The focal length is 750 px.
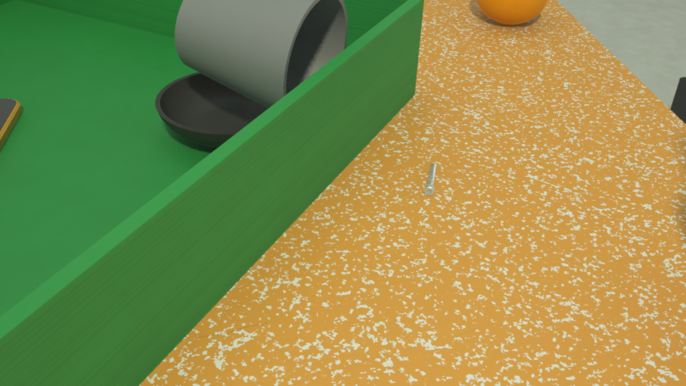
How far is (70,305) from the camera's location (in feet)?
0.861

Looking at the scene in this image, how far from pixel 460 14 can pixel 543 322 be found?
0.419m

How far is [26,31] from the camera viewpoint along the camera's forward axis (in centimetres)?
62.7

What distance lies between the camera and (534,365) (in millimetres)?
337

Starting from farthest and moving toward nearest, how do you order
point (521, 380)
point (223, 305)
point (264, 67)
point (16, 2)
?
point (16, 2)
point (264, 67)
point (223, 305)
point (521, 380)

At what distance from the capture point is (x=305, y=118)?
1.301 feet

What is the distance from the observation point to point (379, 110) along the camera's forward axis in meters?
0.499

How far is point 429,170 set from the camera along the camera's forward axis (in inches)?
18.32

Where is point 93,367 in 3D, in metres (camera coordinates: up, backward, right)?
(-0.066, -0.285, -0.095)

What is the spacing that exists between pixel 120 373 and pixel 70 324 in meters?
0.047

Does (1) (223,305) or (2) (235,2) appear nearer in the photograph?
(1) (223,305)

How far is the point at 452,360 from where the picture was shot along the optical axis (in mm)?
337

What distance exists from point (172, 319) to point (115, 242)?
0.063 m

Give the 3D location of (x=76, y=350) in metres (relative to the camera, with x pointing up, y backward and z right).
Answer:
(-0.057, -0.273, -0.097)

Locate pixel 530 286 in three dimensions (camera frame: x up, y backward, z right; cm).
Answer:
(-4.8, -38.2, 9.6)

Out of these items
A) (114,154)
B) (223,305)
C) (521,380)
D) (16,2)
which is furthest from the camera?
(16,2)

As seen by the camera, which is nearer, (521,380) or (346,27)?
(521,380)

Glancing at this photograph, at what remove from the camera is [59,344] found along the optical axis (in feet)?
0.862

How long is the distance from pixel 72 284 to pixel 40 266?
0.427ft

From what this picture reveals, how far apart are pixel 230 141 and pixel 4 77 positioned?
295 mm

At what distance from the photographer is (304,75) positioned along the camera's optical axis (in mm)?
489

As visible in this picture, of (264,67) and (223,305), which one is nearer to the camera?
(223,305)

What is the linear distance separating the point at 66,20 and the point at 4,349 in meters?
0.478
